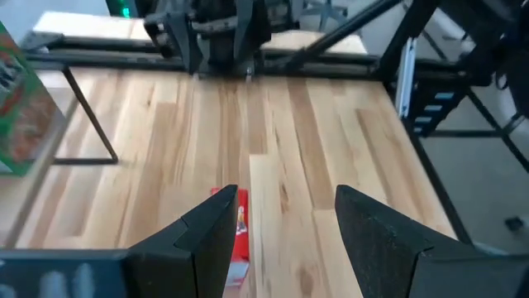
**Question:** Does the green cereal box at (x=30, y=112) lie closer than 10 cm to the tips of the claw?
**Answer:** no

